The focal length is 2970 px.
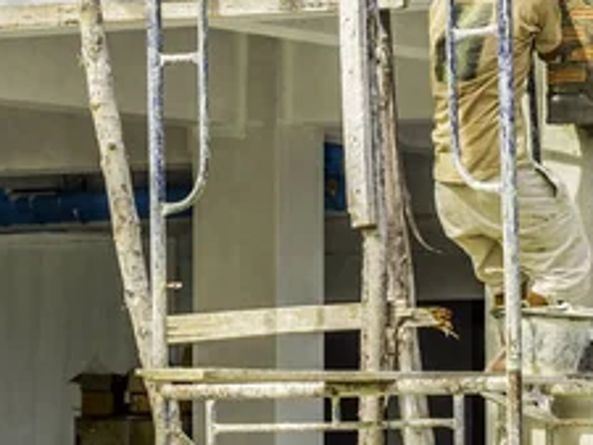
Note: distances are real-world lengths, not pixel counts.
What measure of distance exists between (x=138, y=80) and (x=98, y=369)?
7113 mm

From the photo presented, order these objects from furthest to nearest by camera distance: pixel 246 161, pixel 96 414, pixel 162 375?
1. pixel 96 414
2. pixel 246 161
3. pixel 162 375

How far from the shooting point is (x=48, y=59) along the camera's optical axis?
13601mm

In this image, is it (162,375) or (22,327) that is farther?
(22,327)

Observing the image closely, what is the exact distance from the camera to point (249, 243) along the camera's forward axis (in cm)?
1465

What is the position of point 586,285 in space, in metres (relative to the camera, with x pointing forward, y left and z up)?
(9.09, -0.89, -0.19)

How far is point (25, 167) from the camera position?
1622 cm

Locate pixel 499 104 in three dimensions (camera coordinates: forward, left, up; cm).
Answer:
(797, -54, 32)

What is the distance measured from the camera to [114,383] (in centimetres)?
2032

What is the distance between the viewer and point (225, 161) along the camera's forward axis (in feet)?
48.7

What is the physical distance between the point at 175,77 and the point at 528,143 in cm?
503

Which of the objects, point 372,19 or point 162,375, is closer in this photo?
point 162,375

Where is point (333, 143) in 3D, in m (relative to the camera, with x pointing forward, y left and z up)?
(16.46, -0.20, 0.44)

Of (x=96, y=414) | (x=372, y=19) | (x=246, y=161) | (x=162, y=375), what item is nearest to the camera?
(x=162, y=375)

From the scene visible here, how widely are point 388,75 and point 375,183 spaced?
50 cm

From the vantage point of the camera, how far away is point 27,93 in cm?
1354

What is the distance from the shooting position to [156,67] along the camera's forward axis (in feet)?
26.5

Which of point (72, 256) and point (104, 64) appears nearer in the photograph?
point (104, 64)

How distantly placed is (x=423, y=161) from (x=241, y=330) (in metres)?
9.99

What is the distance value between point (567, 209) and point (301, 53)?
19.1ft

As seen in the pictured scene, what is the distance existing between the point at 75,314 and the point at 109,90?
1303 cm

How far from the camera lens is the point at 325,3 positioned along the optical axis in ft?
33.3

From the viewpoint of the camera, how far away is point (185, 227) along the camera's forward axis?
20.0 meters
